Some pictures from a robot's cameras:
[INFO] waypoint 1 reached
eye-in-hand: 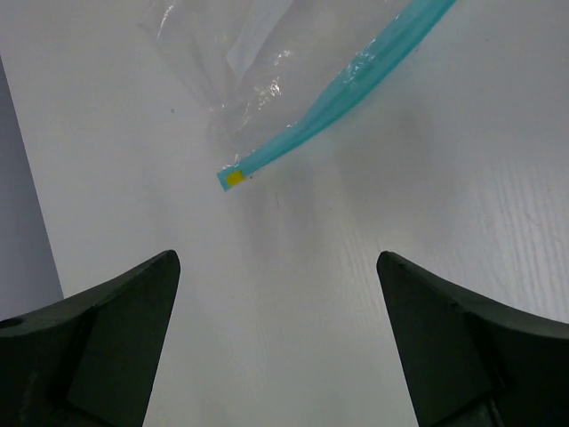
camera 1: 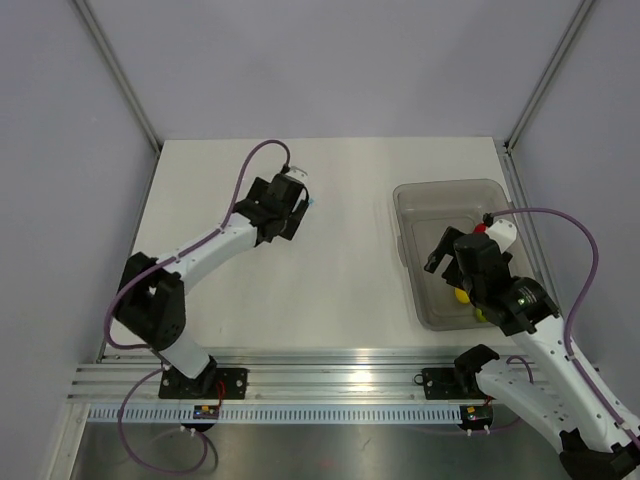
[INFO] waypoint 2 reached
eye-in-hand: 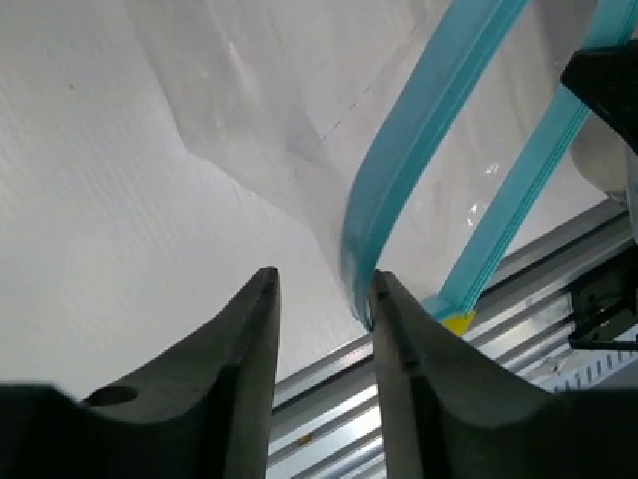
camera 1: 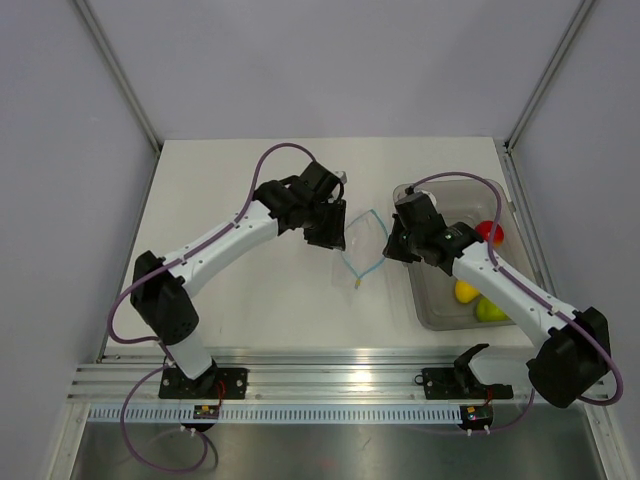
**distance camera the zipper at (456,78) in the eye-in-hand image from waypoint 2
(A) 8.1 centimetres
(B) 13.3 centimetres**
B

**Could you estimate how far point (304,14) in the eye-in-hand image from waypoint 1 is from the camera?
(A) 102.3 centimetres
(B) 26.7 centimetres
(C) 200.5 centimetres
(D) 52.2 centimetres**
B

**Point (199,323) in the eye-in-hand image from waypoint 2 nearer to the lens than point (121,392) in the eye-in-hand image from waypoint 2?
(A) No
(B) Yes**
A

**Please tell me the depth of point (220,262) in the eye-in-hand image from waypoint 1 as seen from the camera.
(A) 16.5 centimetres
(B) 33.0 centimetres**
B

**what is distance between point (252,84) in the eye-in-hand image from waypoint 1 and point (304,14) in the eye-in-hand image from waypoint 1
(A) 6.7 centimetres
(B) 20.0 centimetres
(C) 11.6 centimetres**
A

